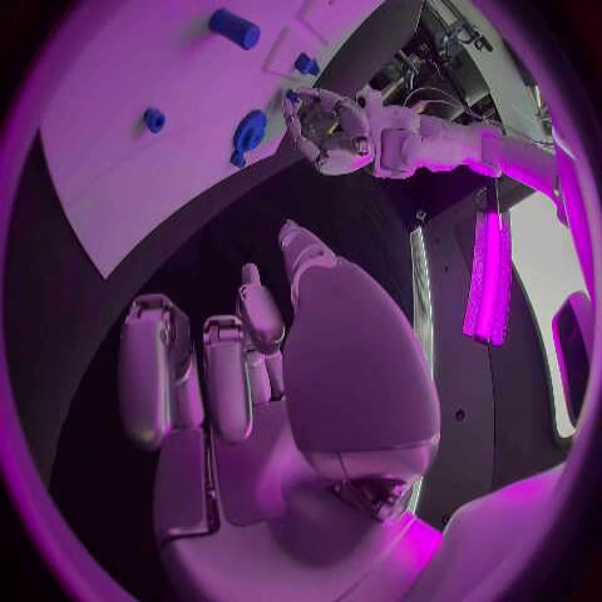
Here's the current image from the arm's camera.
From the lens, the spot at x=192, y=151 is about 144 millimeters away.
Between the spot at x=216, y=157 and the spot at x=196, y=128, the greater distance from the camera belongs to the spot at x=216, y=157.
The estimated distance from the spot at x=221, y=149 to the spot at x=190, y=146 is 64 millimeters.
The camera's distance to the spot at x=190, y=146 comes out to 135 millimeters.
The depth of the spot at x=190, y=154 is 145 millimeters.
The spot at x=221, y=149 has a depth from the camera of 188 millimeters.
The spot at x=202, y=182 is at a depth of 206 millimeters.
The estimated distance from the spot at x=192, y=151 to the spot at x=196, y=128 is 26 millimeters.
